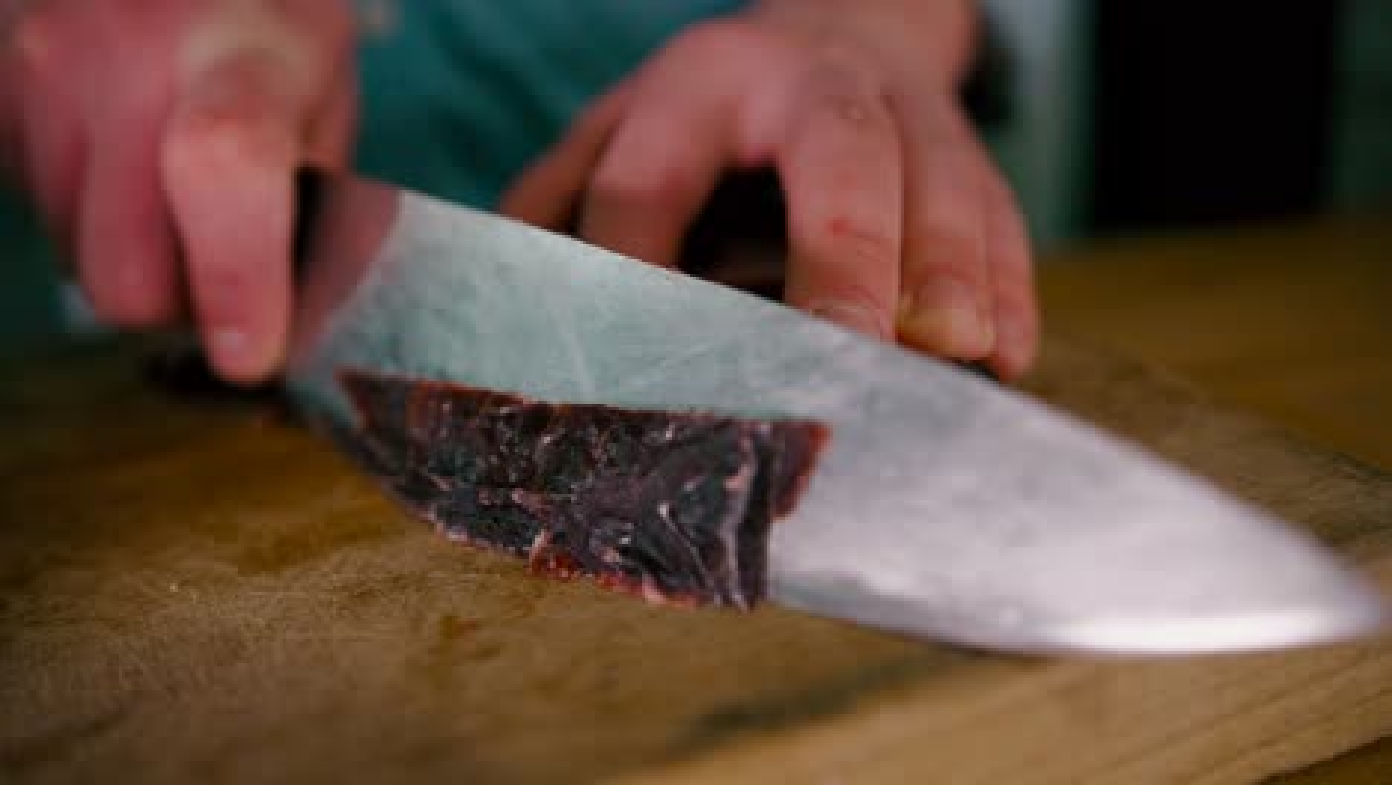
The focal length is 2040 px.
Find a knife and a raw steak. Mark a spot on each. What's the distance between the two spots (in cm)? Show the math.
Knife: pixel (884, 477), depth ~ 31.9 cm
Raw steak: pixel (590, 483), depth ~ 35.2 cm
Offset in the image plane ~ 4.8 cm
Depth offset = 35.2 - 31.9 = 3.3 cm
Straight-line distance = sqrt(offset in the image plane**2 + depth offset**2) = sqrt(4.8**2 + 3.3**2) = 5.8 cm
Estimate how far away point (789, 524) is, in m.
0.328
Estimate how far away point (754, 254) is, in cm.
45.9
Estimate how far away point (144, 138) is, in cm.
46.7
